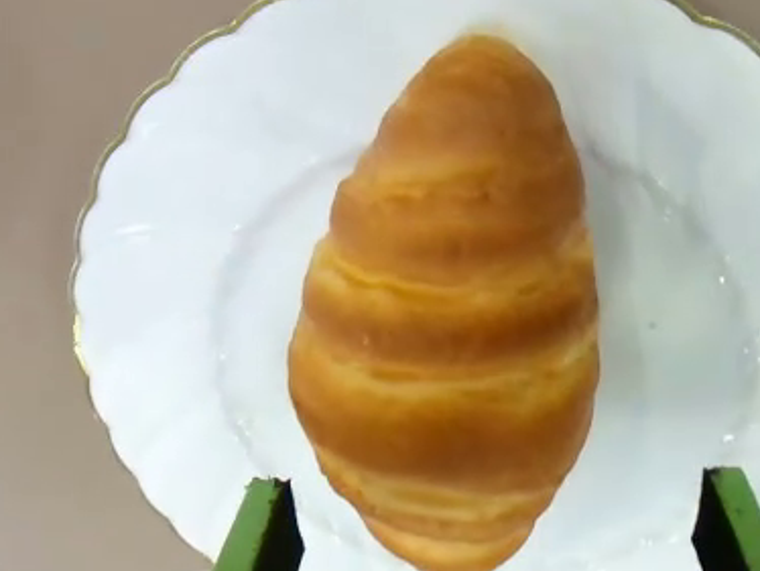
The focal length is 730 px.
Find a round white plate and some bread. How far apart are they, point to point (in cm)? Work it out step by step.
Round white plate: pixel (744, 240), depth ≈ 15.6 cm
Bread: pixel (444, 356), depth ≈ 13.6 cm
Difference in the image plane ≈ 7.1 cm
Depth difference = 15.6 - 13.6 = 2.0 cm
Distance = √(difference in the image plane² + depth difference²) = √(7.1² + 2.0²) = 7.4 cm
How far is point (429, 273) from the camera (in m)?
0.134
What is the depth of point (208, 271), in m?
0.176
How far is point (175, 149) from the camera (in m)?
0.157
